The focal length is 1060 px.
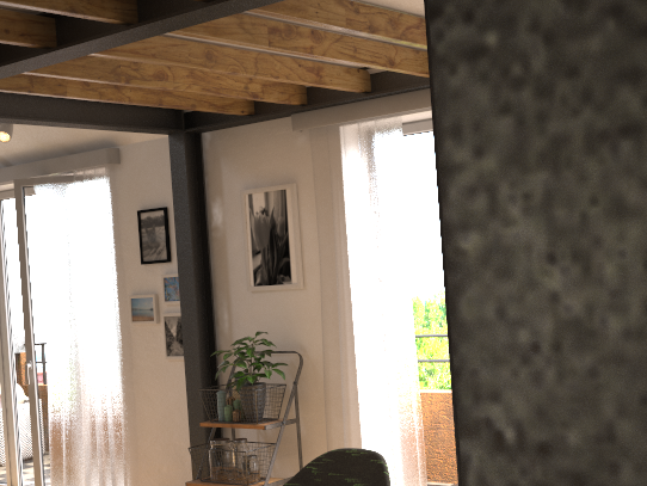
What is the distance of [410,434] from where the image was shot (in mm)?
5306

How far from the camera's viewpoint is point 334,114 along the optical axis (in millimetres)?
5506

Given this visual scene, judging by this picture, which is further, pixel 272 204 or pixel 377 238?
pixel 272 204

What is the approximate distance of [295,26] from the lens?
424 centimetres

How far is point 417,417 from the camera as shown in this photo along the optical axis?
5.26 m

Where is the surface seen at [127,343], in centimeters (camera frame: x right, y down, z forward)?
(-122, 63, 676)

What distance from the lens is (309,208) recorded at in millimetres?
5763

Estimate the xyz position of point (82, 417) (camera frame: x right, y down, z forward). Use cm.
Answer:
(-153, 112, 695)

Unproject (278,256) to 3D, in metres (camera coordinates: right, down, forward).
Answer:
(-0.24, 0.07, 5.89)

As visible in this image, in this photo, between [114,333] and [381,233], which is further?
[114,333]

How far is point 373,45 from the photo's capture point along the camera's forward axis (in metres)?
4.61

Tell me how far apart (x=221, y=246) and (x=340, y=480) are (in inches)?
99.7

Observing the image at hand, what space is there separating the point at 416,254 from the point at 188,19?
2415 millimetres

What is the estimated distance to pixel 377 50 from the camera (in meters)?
4.63

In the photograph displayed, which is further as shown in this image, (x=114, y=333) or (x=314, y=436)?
(x=114, y=333)

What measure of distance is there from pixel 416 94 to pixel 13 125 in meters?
3.12

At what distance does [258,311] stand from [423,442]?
4.33ft

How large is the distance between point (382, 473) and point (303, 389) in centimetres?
206

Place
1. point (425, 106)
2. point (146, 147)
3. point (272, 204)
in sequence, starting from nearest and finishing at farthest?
point (425, 106)
point (272, 204)
point (146, 147)

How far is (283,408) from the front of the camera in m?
5.93

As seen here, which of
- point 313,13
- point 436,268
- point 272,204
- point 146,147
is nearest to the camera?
point 313,13

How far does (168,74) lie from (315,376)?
1.84 meters

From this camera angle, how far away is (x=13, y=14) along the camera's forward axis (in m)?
3.83
